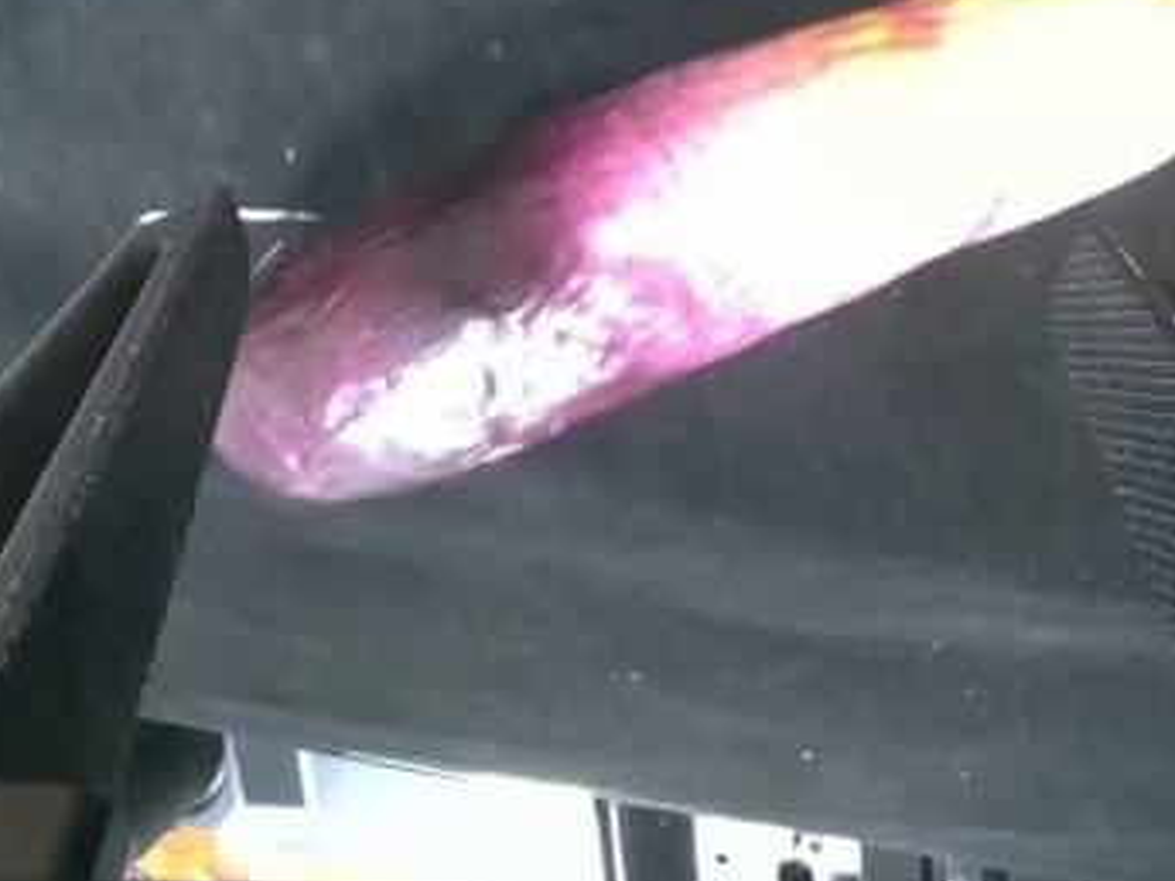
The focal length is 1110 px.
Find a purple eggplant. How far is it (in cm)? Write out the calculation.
Pixel: (749, 210)
Endpoints: (748, 47), (857, 294)
Size in the image = √((857 − 748)² + (294 − 47)²) = 270 px
True size ≈ 3.1 cm
Distance from the camera = focal length × true size / size in the image = 1110 × 3.1 / 270 = 12.7 cm
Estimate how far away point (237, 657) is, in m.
0.33
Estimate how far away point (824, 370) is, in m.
0.18
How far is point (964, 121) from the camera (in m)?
0.12
